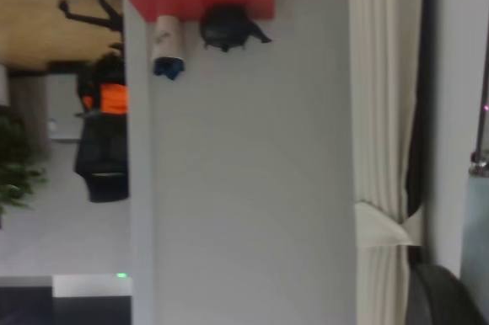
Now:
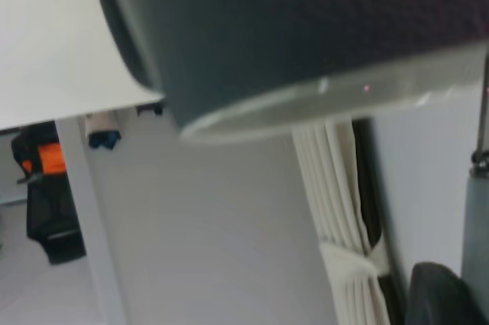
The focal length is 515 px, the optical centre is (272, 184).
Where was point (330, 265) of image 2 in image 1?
[363, 229]
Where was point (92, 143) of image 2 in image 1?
[156, 70]
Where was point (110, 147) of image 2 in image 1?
[172, 78]
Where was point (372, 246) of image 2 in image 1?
[409, 215]
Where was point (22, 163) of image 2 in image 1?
[83, 98]
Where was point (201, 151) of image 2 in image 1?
[257, 97]
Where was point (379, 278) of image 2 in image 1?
[410, 248]
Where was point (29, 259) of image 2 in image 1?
[73, 193]
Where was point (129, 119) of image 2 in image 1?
[196, 50]
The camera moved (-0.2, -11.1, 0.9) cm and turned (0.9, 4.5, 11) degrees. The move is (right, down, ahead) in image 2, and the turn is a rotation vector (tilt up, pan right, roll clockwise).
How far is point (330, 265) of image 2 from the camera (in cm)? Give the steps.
In image 1: (363, 229)
Lens distortion: small
Corrected for the turn = (363, 229) rotated by (-0.9, -4.5, -11) degrees = (330, 222)
Disparity in y = 222 − 265 = -43 px
Pixels from centre = 222 − 184 = 38 px
Depth = (focal length × move down − pixels from centre × move ahead) / disparity = (515 × (-11.1) − 38 × 0.9) / (-43) = (-5716.5 − 34.2) / (-43) = -5750.7 / (-43) = 133.7 cm
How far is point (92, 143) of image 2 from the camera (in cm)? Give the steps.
In image 1: (156, 70)
Lens distortion: small
Corrected for the turn = (156, 70) rotated by (-0.9, -4.5, -11) degrees = (94, 105)
Disparity in y = 105 − 143 = -38 px
Pixels from centre = 105 − 184 = -79 px
Depth = (focal length × move down − pixels from centre × move ahead) / disparity = (515 × (-11.1) − (-79) × 0.9) / (-38) = (-5716.5 − (-71.1)) / (-38) = -5645.4 / (-38) = 148.6 cm
